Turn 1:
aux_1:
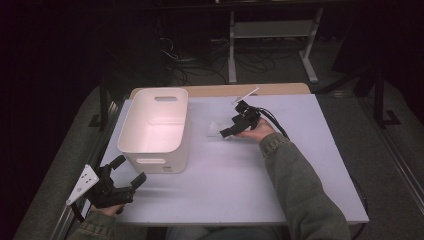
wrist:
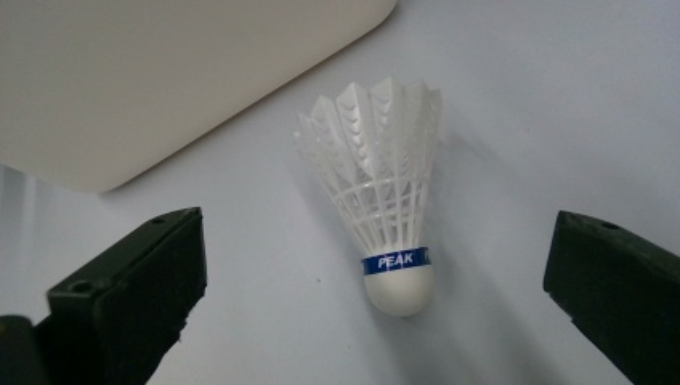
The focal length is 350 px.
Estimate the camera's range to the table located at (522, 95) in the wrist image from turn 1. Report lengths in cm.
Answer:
about 16.2 centimetres
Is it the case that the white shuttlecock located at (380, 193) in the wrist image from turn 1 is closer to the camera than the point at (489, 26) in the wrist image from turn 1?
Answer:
yes
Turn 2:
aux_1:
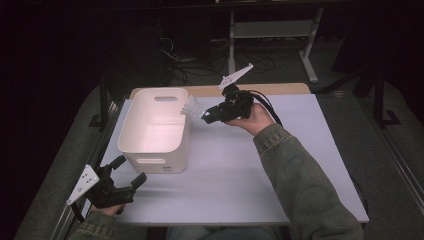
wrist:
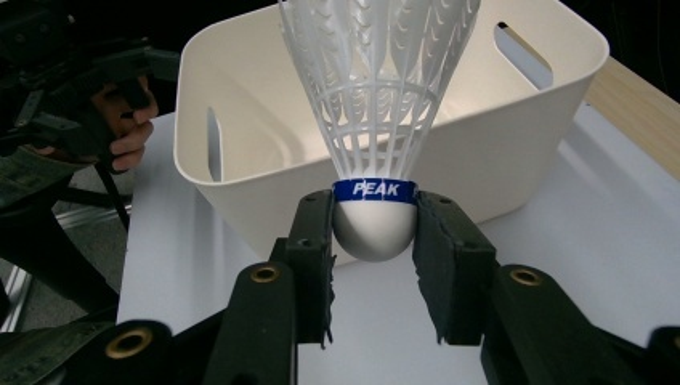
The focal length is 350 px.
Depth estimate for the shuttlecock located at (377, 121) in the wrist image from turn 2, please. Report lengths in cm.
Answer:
about 8.8 centimetres
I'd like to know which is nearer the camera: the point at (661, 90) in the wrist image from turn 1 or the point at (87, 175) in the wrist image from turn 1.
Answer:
the point at (661, 90) in the wrist image from turn 1
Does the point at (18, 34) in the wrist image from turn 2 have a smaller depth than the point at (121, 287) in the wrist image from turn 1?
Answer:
no
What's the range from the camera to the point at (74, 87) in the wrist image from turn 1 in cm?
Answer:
about 15.1 centimetres
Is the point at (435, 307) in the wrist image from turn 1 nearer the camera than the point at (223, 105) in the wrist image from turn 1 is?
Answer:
yes
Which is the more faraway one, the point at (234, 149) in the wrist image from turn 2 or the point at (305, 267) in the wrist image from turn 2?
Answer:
the point at (234, 149) in the wrist image from turn 2
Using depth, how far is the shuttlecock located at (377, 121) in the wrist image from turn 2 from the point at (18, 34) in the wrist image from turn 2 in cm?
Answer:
about 30.4 centimetres
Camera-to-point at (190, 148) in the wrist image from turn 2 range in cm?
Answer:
about 21.7 centimetres
